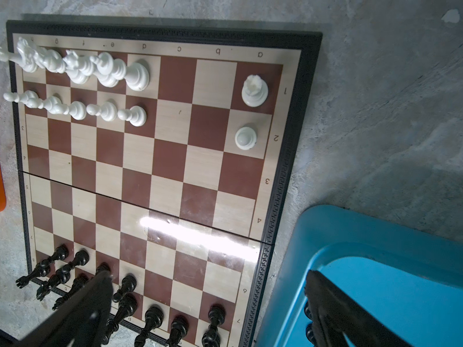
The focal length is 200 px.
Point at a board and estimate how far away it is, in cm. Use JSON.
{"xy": [154, 195], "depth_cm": 18.0}
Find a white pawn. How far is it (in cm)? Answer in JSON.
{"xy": [135, 114], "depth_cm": 16.1}
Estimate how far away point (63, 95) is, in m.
0.19
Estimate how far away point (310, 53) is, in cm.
12.9
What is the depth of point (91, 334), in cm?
8.1
